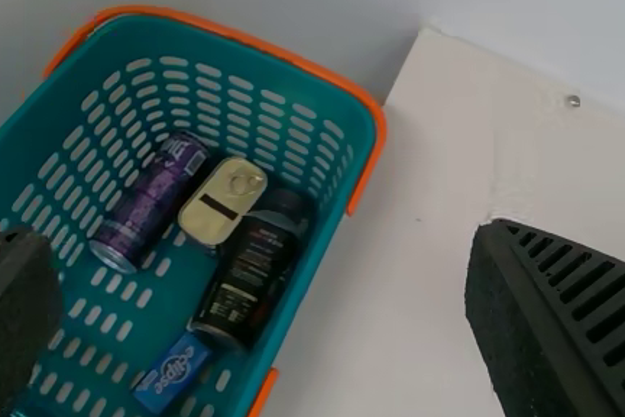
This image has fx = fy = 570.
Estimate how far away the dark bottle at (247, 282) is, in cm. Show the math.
True size: about 16.8 cm
Endpoints: (219, 341), (290, 192)
Size in pixels = sqrt((290 - 219)^2 + (341 - 192)^2) = 165 px
Depth = focal length * true size / size in pixels = 570 * 16.8 / 165 = 58.0 cm
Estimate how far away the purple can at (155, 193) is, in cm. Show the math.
True size: about 15.8 cm
Endpoints: (106, 264), (195, 138)
Size in pixels = sqrt((195 - 106)^2 + (264 - 138)^2) = 154 px
Depth = focal length * true size / size in pixels = 570 * 15.8 / 154 = 58.5 cm
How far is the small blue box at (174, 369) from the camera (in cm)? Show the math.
True size: about 7.3 cm
Endpoints: (143, 403), (201, 342)
Size in pixels = sqrt((201 - 143)^2 + (403 - 342)^2) = 84 px
Depth = focal length * true size / size in pixels = 570 * 7.3 / 84 = 49.5 cm
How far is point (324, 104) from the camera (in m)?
0.515
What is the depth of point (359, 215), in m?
0.489
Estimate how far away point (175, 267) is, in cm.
59.5
